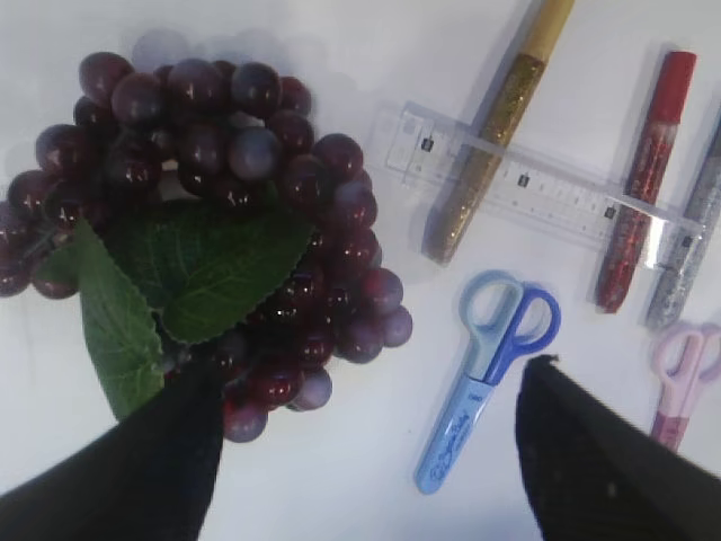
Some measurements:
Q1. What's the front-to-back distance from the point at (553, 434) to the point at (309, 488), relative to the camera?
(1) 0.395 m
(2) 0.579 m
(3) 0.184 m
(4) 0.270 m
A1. 3

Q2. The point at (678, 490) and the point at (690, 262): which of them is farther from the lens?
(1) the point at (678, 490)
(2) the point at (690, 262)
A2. 2

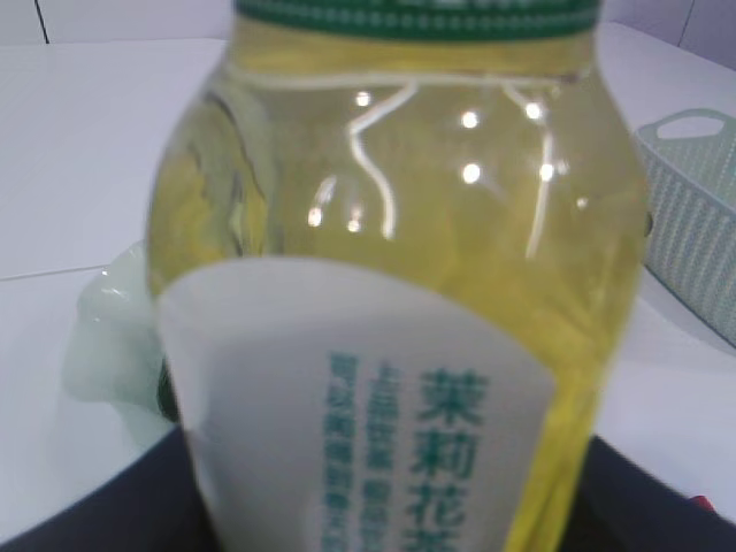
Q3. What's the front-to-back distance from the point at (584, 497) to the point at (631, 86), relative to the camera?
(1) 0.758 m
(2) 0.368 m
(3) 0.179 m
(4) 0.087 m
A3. 1

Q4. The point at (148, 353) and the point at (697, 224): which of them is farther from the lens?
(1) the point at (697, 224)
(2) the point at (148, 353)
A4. 1

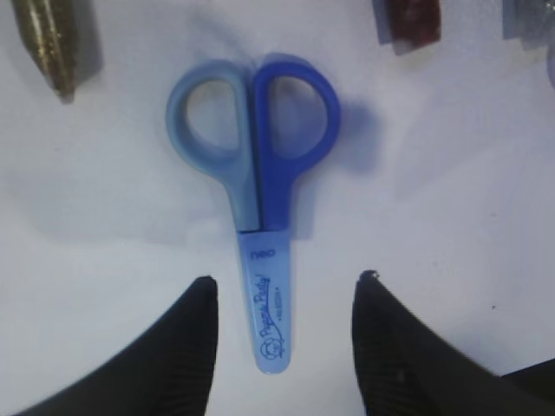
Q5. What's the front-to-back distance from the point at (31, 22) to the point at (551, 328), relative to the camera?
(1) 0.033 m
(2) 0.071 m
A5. 2

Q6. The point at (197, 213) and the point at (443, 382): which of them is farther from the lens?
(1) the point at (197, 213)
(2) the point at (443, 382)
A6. 1

